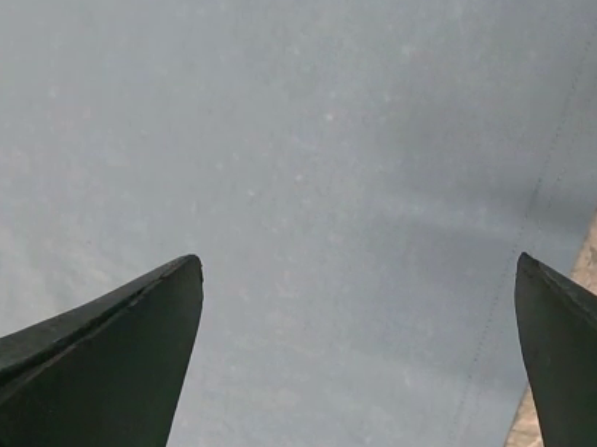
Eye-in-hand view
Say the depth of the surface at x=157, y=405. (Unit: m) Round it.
0.13
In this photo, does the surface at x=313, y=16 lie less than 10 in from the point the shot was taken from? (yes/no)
Yes.
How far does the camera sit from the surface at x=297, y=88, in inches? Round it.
9
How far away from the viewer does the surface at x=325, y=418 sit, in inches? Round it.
11
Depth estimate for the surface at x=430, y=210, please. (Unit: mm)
227
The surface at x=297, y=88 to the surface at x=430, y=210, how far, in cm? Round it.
7
